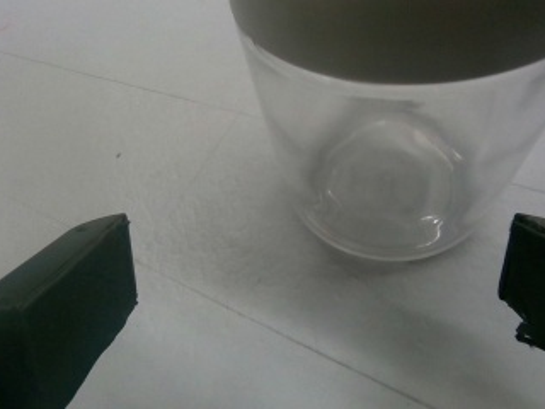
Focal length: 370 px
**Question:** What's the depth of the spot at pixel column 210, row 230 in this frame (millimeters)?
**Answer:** 166 millimeters.

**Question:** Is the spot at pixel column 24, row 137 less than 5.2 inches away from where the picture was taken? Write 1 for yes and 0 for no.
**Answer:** 0

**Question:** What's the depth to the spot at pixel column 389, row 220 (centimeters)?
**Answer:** 15.0 centimeters.

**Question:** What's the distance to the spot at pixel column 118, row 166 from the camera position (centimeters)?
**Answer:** 19.7 centimeters.

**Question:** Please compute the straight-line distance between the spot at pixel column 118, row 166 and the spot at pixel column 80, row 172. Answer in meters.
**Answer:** 0.022 meters.

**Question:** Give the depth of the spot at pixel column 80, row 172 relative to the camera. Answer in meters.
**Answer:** 0.200 meters.

